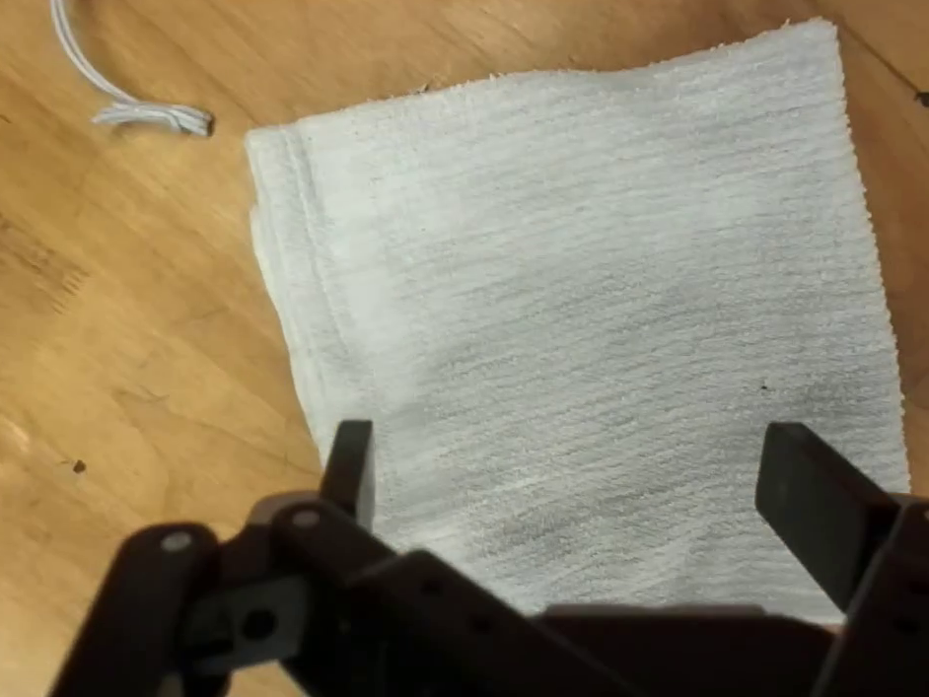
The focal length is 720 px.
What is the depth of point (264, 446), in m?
0.294
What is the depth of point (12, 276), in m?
0.286
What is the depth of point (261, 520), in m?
0.121
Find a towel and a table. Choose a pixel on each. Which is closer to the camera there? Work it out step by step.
Towel: at (588, 304), depth ≈ 25.4 cm
Table: at (44, 403), depth ≈ 29.9 cm
Depths: 25.4 < 29.9
Closer to the camera: towel
